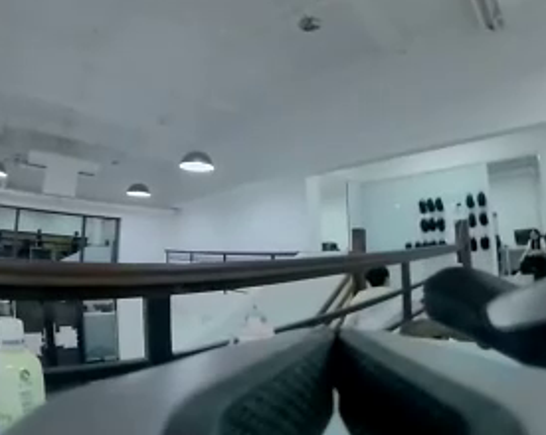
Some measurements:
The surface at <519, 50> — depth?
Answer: ~221.1 cm
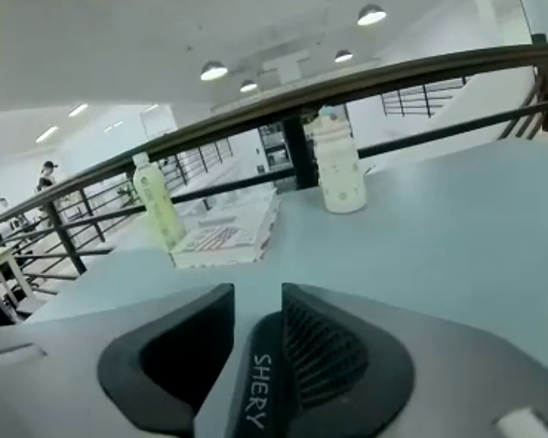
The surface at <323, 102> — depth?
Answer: ~58.3 cm
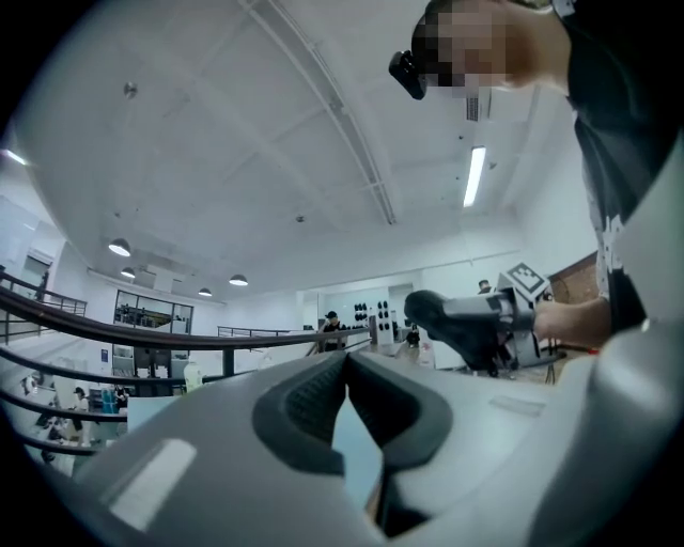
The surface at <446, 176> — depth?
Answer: ~249.7 cm
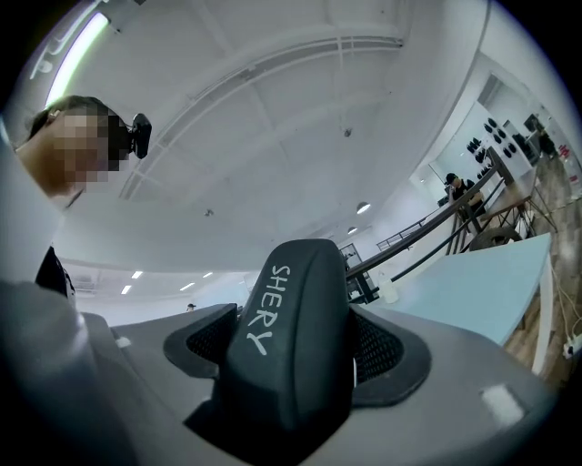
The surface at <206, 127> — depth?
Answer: ~165.7 cm
